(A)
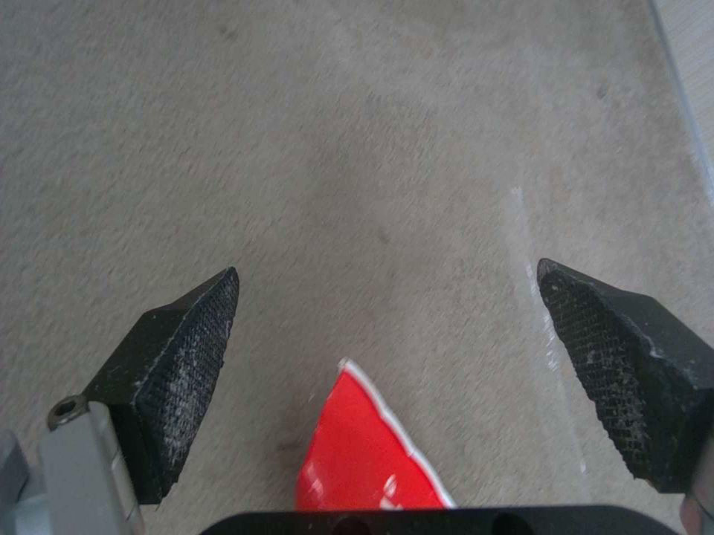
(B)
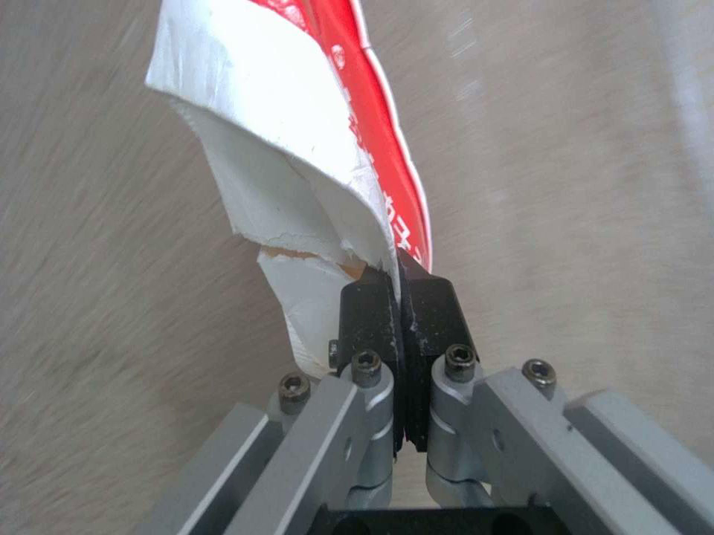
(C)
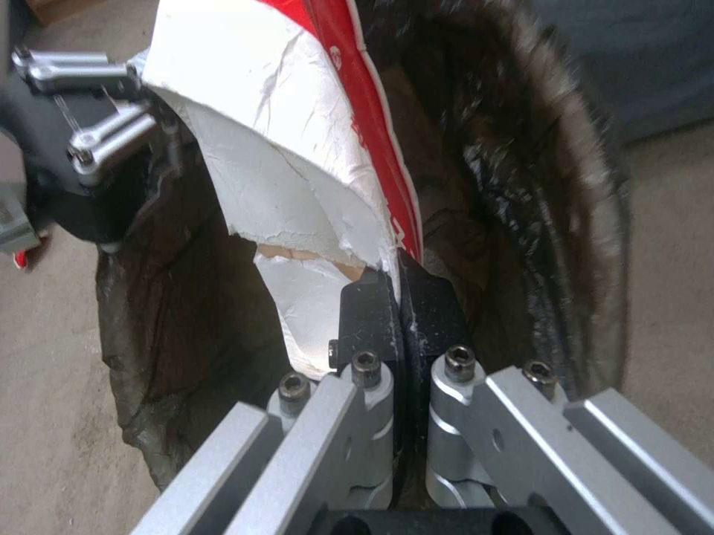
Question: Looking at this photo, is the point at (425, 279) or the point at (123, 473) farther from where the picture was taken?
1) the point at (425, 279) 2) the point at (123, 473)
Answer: 2

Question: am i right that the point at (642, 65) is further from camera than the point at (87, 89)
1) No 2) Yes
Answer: 2

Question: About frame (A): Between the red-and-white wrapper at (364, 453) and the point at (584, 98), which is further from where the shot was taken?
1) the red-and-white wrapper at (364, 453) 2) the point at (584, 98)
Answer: 2

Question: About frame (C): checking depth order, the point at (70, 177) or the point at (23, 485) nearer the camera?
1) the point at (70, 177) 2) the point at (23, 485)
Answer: 1

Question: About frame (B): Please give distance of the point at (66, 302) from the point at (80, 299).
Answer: 0.7 cm.

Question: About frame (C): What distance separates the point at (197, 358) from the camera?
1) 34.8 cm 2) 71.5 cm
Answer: 1

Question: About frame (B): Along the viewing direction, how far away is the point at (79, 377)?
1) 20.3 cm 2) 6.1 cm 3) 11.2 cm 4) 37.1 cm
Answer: 1

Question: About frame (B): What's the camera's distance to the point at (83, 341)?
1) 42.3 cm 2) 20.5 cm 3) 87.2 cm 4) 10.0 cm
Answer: 2

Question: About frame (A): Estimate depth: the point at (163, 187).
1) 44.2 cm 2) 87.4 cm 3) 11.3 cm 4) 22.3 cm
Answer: 4

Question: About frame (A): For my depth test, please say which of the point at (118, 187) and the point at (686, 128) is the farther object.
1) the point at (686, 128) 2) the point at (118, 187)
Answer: 1

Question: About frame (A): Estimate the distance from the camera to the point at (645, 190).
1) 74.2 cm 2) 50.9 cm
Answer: 2

